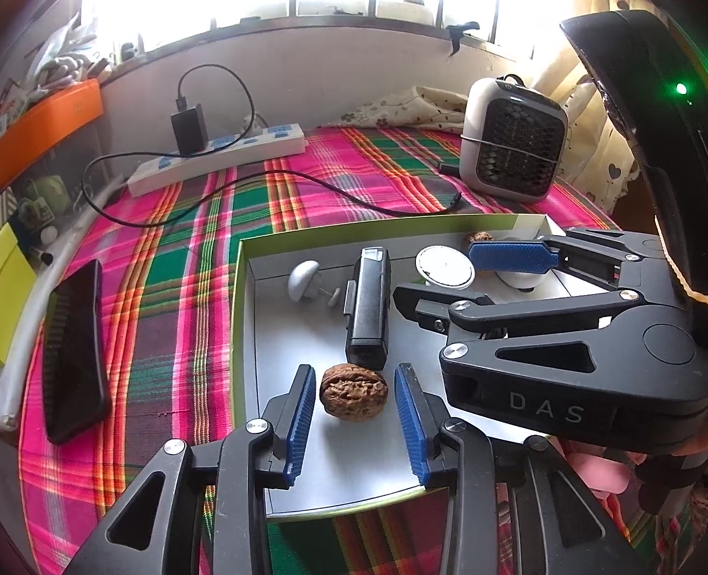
What is the distance between the camera and the flashlight @ (369, 304)? Reply in plain English.
It's roughly 0.136 m from the lens.
What's the camera's distance to the walnut @ (354, 393)? Reply in plain English.
Close to 0.107 m.
Need to know the nearer one: point (475, 101) or point (358, 113). Reply in plain English.
Point (475, 101), it seems.
Between the walnut @ (354, 393) and point (302, 190), what's the distance? Reply in plain English.
~0.212 m
Compute the depth of point (429, 415) in camera coordinates. Reply in plain English.
Approximately 0.081 m.
Compare the depth of point (455, 315) and point (149, 261); which is closer to the camera? Reply in plain English.
Looks like point (455, 315).
